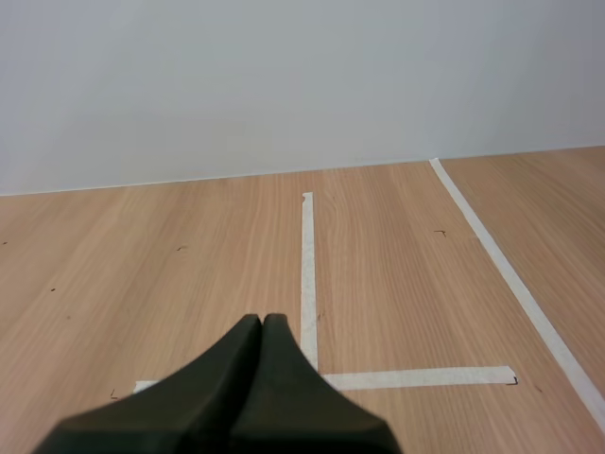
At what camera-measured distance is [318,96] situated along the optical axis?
1.400 ft

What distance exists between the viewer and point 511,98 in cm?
42.9

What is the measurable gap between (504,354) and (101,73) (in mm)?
475

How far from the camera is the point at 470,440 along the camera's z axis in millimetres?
200

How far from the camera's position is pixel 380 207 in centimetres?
39.7

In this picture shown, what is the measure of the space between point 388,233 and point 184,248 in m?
0.20

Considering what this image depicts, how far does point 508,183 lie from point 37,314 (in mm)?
486

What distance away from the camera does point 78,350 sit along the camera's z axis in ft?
0.90

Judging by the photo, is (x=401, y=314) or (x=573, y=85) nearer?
(x=401, y=314)

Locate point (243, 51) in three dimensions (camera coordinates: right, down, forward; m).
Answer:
(-0.069, -0.194, 0.396)

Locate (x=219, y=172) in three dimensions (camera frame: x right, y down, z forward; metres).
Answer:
(-0.115, -0.076, 0.485)

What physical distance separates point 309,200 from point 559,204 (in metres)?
0.26

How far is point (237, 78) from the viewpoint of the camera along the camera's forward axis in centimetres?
41.4

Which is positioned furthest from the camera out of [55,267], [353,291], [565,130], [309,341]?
[565,130]

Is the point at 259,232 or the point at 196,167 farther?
the point at 196,167

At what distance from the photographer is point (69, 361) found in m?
0.27

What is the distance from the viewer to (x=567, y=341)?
244mm

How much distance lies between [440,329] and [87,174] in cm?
47.1

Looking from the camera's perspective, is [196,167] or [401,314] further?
[196,167]

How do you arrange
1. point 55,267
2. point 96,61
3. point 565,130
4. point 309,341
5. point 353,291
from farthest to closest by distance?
1. point 565,130
2. point 96,61
3. point 55,267
4. point 353,291
5. point 309,341

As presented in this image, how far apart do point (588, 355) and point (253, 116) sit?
1.271 ft

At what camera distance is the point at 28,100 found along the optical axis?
16.77 inches

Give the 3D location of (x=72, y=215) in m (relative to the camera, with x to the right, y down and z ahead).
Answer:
(-0.285, -0.018, 0.441)
